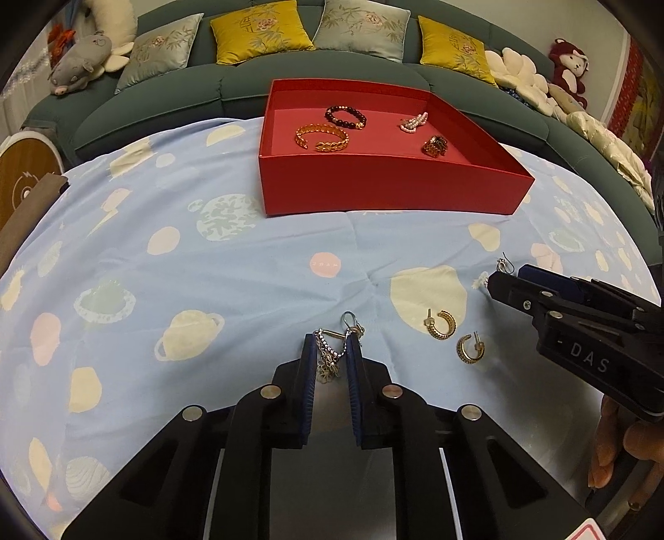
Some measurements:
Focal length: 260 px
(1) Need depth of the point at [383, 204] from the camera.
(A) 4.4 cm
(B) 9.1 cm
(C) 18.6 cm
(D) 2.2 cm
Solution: C
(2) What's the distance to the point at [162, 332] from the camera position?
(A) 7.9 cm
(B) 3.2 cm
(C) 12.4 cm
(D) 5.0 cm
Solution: C
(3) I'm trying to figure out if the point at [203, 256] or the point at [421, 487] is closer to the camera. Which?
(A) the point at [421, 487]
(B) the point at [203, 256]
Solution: A
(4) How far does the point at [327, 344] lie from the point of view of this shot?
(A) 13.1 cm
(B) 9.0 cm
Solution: A
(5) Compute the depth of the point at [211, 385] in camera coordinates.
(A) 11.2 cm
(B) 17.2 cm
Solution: A
